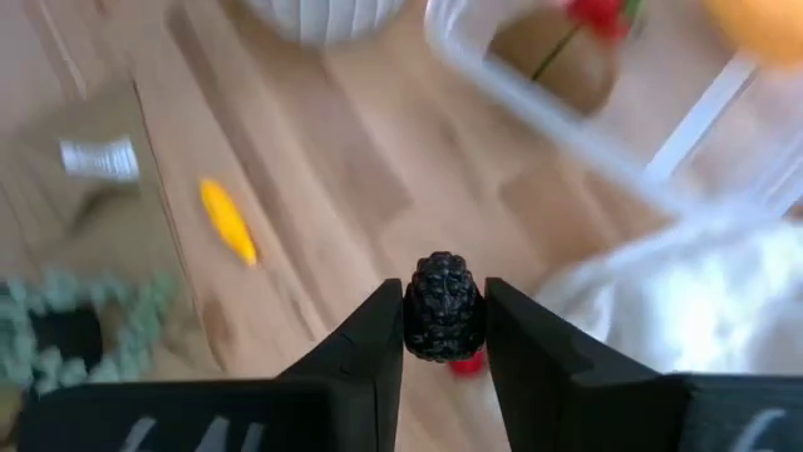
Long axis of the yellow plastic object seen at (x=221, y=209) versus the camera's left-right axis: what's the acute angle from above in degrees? 57
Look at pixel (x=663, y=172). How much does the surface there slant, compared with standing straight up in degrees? 89
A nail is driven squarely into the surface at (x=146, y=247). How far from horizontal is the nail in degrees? 87
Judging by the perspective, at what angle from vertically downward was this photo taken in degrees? 14
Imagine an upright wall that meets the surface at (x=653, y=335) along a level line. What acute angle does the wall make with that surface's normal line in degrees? 16
